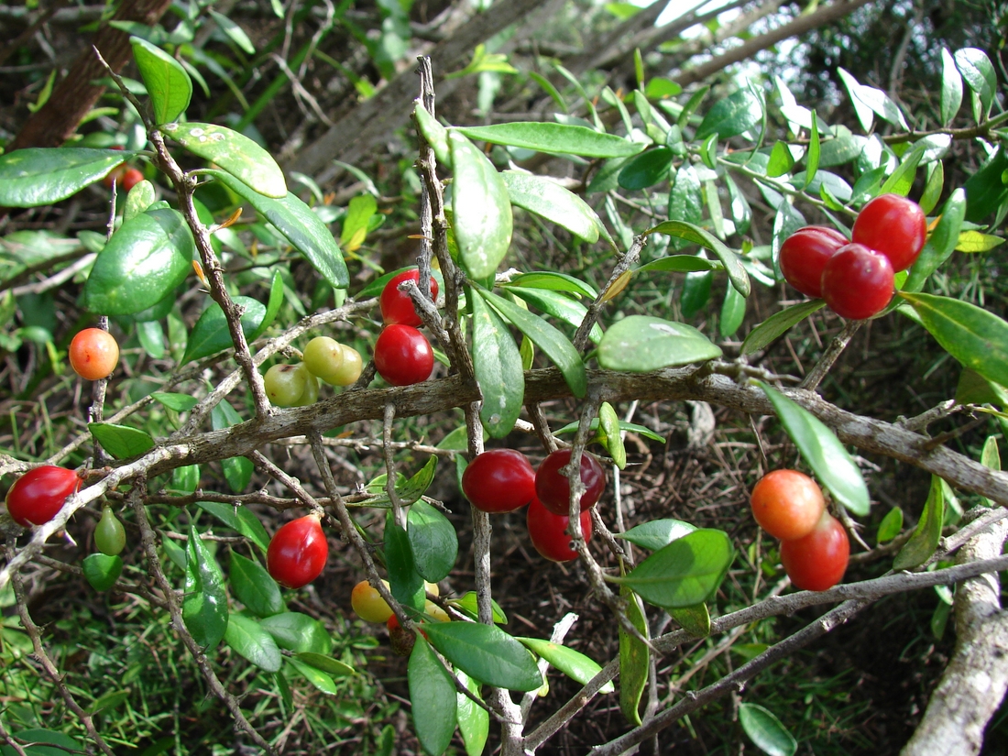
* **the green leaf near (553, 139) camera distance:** 14.4 centimeters
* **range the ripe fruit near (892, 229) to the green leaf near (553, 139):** 5.5 centimeters
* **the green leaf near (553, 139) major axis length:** 3.1 centimeters
